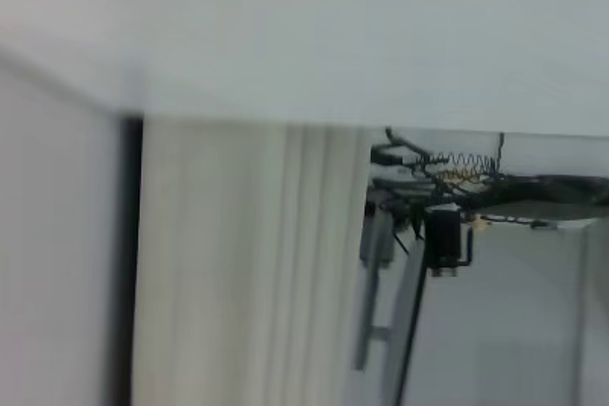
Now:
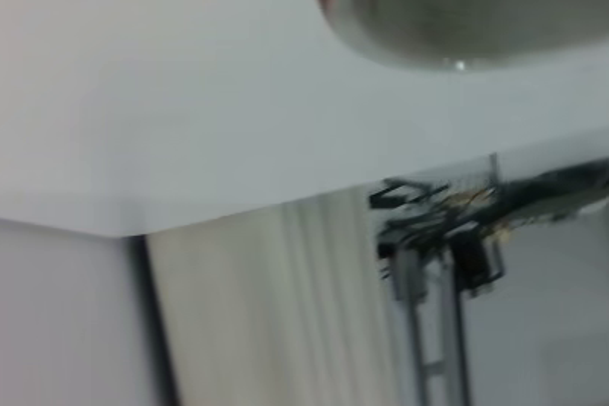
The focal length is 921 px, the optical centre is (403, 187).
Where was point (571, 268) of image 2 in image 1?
[535, 277]
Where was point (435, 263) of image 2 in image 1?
[408, 234]
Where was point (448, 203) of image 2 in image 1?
[441, 177]
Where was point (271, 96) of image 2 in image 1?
[329, 3]
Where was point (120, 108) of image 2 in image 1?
out of view
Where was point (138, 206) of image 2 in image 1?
[152, 82]
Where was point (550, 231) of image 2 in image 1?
[525, 237]
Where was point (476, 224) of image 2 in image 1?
[458, 207]
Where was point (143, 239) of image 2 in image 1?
[141, 121]
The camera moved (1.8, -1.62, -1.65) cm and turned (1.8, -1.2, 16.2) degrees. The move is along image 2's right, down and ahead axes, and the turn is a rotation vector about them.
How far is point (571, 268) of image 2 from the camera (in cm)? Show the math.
In image 1: (535, 277)
Lens distortion: small
Without the rotation = (535, 277) rotated by (-1.8, 1.2, -16.2) degrees = (579, 263)
Shift in x = 579 - 571 = 8 px, too small to triangulate
Depth by eye ≈ 231.8 cm
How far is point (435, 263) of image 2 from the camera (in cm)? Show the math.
In image 1: (408, 234)
Lens distortion: small
Without the rotation = (408, 234) rotated by (-1.8, 1.2, -16.2) degrees = (444, 257)
Shift in x = 444 - 435 = 9 px, too small to triangulate
Depth by eye ≈ 189.0 cm
